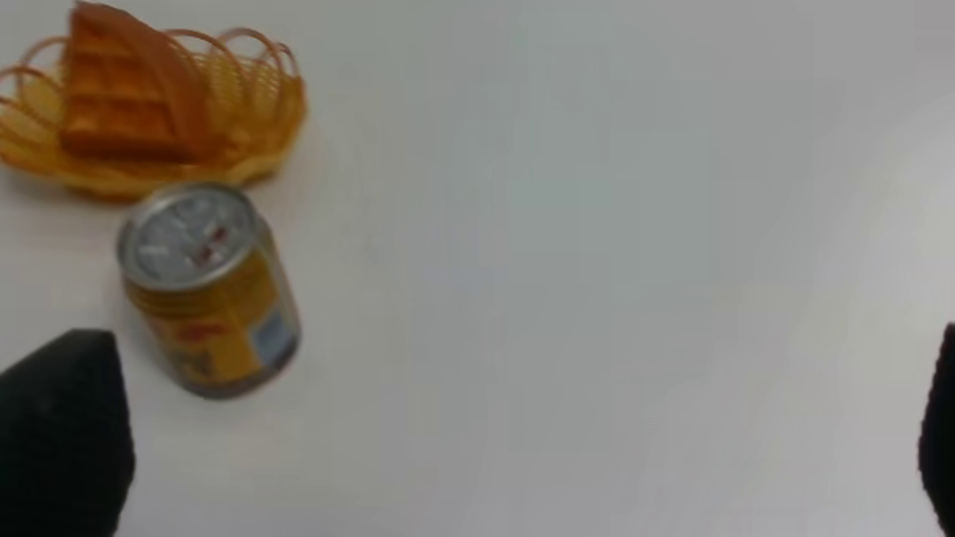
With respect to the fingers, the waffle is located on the left.
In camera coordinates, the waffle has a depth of 511 mm.
